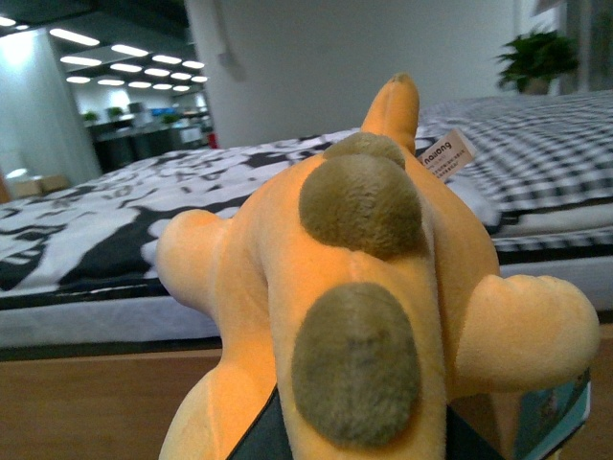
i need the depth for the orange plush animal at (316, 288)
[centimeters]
~6.8 centimeters
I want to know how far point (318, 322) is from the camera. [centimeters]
~6.3 centimeters
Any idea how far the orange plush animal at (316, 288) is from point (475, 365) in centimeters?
~8.3 centimeters
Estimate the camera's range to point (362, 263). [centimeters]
~6.9 centimeters
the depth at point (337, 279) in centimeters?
~6.7 centimeters
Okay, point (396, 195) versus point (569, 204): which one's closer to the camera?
point (396, 195)
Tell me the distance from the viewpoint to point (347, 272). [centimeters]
~6.8 centimeters
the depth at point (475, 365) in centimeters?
~12.3 centimeters
